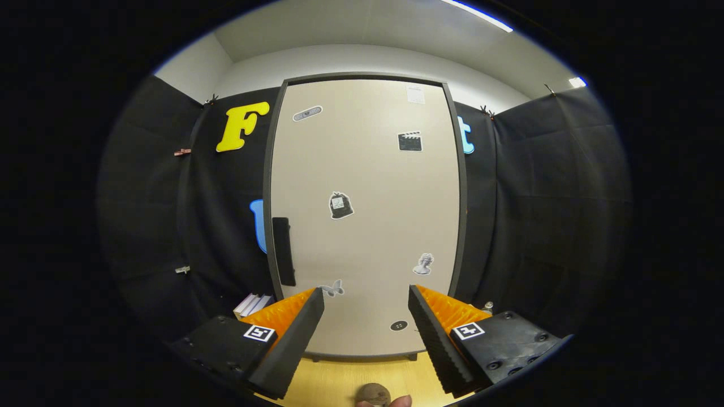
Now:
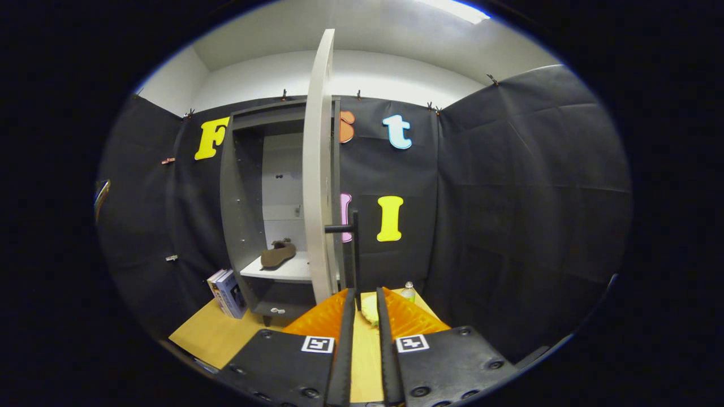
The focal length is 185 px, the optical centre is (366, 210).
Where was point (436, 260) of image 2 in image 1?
[490, 273]
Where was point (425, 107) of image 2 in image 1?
[480, 111]
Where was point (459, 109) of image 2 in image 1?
[516, 116]
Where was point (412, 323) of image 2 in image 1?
on the gripper
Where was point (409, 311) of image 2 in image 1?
on the gripper
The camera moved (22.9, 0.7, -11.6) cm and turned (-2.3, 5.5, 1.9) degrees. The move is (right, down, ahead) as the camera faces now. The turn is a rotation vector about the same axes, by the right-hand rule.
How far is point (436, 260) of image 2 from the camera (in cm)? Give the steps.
In image 1: (490, 273)
Lens distortion: too large to triangulate
Depth by eye ≈ 108.0 cm
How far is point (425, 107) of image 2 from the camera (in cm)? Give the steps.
In image 1: (480, 111)
Lens distortion: too large to triangulate
Depth by eye ≈ 101.3 cm
